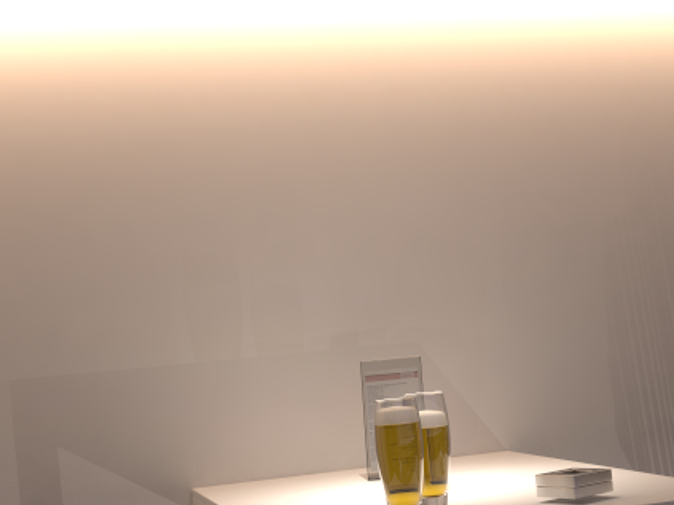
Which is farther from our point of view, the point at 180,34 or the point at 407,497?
the point at 180,34

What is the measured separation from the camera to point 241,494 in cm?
385

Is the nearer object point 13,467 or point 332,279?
point 13,467

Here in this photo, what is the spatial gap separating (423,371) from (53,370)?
1.11 m

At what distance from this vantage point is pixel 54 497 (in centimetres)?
407

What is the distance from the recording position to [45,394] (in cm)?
408

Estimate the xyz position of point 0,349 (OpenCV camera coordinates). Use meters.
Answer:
(-0.95, 0.28, 4.06)

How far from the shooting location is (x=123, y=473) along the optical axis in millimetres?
4115

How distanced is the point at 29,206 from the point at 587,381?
5.91ft

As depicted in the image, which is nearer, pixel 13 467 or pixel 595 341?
pixel 13 467

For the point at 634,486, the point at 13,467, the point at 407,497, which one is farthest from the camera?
the point at 13,467

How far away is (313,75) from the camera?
435 centimetres

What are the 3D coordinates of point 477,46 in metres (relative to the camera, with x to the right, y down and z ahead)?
(0.44, -0.64, 4.48)

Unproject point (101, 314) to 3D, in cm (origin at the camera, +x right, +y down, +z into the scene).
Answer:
(-68, 18, 414)

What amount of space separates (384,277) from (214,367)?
1.94 feet

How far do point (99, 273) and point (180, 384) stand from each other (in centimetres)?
40

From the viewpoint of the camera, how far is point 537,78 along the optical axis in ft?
14.8

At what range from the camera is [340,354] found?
4294 mm

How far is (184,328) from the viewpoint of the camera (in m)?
4.19

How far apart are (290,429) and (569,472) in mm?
1307

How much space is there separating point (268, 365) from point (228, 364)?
0.12m

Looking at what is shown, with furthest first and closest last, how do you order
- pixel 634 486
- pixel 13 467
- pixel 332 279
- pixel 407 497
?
pixel 332 279 > pixel 13 467 > pixel 634 486 > pixel 407 497

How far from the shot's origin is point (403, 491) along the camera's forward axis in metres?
2.97
